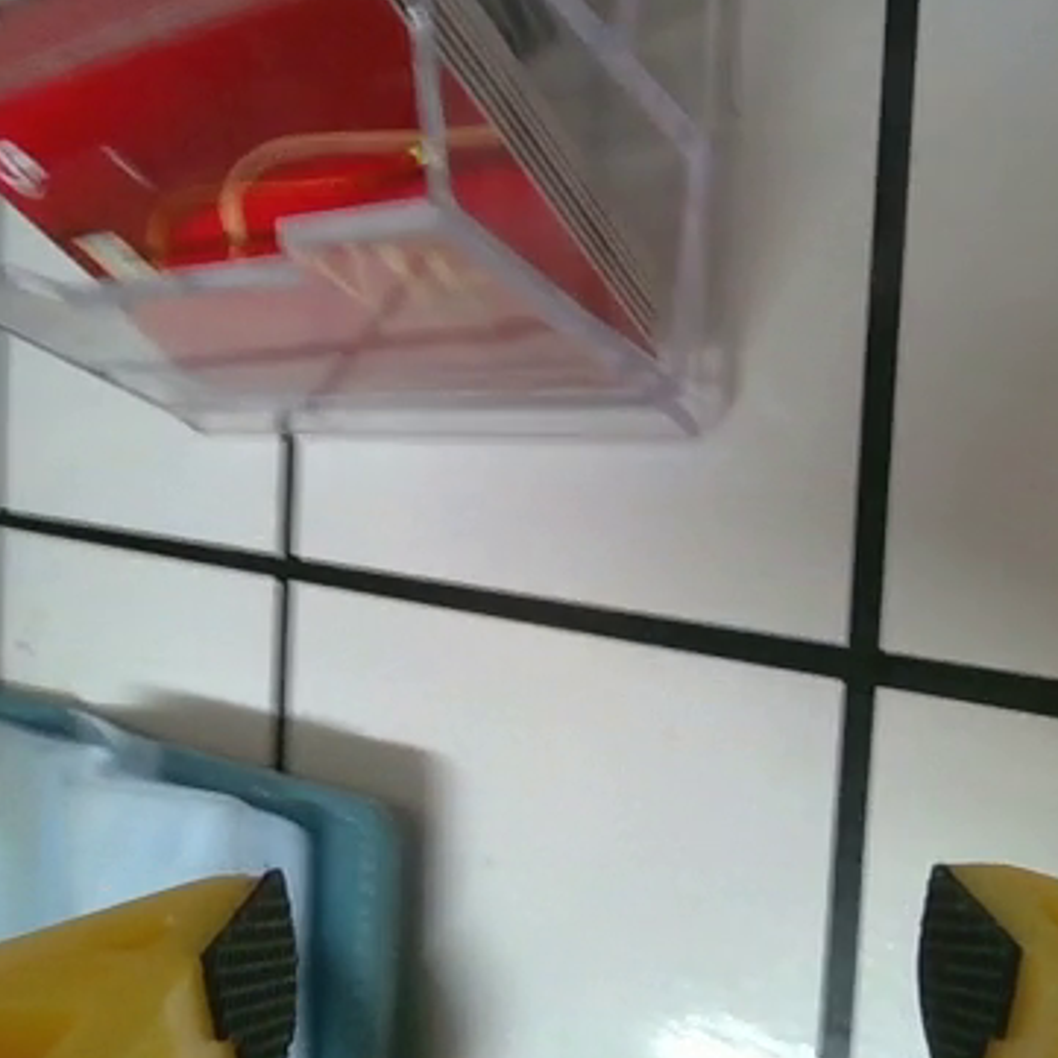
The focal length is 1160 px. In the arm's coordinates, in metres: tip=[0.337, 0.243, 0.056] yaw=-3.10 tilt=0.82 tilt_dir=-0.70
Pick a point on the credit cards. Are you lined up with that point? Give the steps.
Credit cards: at (232, 115)
Spot straight below the gripper: (853, 830)
Gap right in the picture ≈ -0.049 m
Gap up in the picture ≈ 0.079 m
Picture right, in the arm's axes = (cos(yaw), sin(yaw)) = (cos(-3.10), sin(-3.10)) = (-0.999, -0.042)
Picture up, in the arm's axes = (-sin(yaw), cos(yaw)) = (0.042, -0.999)
Move = gap right * picture right + gap up * picture up = -0.049 * (-0.999, -0.042) + 0.079 * (0.042, -0.999) = (0.052, -0.077) m
Goal = tip + move = (0.337, 0.243) + (0.052, -0.077) = (0.389, 0.166) m
Length of the move = sqrt(0.052^2 + (-0.077)^2) = 0.093 m
Lined up (within 0.02 m)? 0.093 >= 0.02, so no
